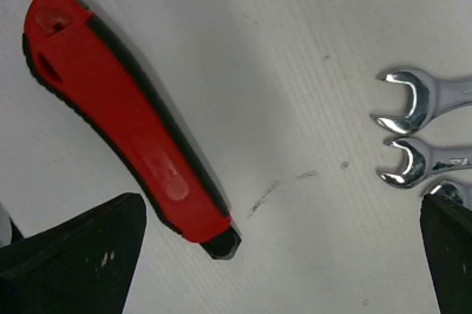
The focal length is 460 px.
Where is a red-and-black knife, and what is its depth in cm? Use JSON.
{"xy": [77, 58], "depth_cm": 20.2}
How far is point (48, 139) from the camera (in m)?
0.229
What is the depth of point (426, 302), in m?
0.298
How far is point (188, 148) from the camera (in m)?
0.237
